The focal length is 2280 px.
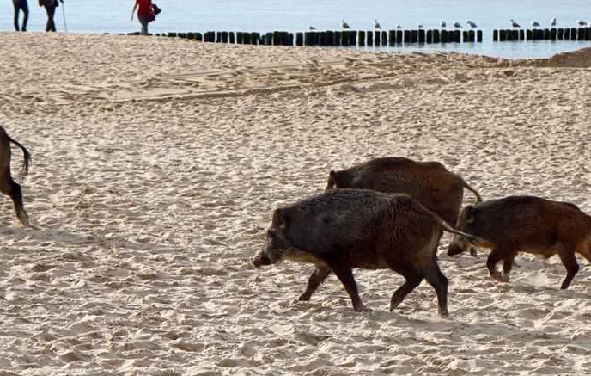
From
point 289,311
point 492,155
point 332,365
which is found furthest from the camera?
point 492,155

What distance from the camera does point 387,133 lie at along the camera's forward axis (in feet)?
101

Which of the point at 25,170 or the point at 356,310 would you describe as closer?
the point at 356,310

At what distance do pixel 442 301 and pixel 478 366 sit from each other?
7.46 feet

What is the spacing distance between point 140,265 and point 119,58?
28716 mm

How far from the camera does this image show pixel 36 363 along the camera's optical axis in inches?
504

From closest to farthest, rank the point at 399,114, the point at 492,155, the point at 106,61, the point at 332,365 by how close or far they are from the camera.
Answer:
1. the point at 332,365
2. the point at 492,155
3. the point at 399,114
4. the point at 106,61

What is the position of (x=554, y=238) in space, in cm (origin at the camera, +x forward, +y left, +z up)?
(1701, -193, -38)

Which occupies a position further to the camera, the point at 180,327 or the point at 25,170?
the point at 25,170

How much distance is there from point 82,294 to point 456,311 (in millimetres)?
2603

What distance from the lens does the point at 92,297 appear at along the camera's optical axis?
620 inches

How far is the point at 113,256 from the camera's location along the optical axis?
18056 millimetres

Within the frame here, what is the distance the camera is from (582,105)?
112 ft

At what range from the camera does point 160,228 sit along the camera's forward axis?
2005 cm

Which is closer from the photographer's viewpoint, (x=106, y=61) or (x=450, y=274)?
(x=450, y=274)

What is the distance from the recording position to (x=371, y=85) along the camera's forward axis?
126 feet

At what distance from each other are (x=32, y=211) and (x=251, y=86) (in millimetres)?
17704

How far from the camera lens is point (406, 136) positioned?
99.3 feet

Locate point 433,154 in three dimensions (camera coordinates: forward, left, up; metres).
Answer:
(27.99, -1.69, 0.41)

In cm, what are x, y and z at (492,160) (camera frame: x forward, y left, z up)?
(2706, -233, 33)

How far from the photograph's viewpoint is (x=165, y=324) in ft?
47.7

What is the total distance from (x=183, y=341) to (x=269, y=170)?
1166 centimetres

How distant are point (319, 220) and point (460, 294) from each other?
6.27 feet
